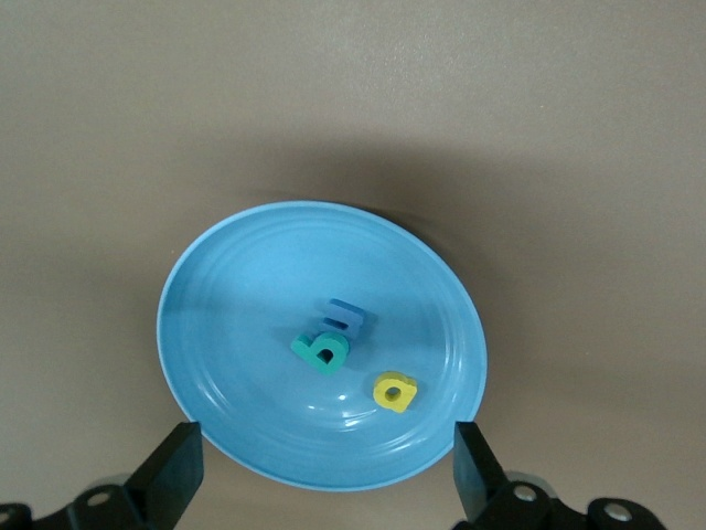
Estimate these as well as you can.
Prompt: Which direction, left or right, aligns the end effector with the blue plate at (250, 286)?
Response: Left, as far as I can tell.

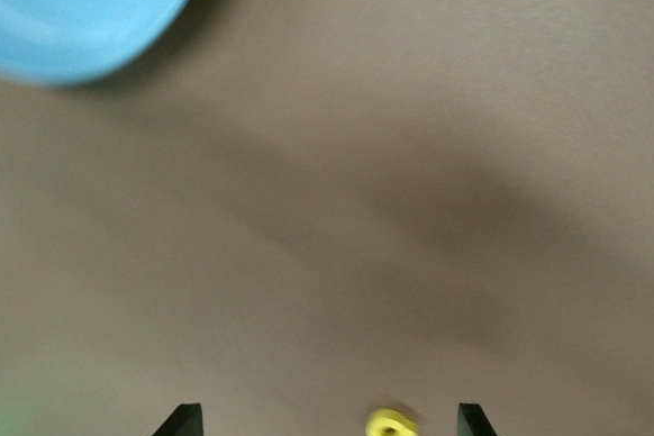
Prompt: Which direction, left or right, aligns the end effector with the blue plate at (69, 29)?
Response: Left, as far as I can tell.

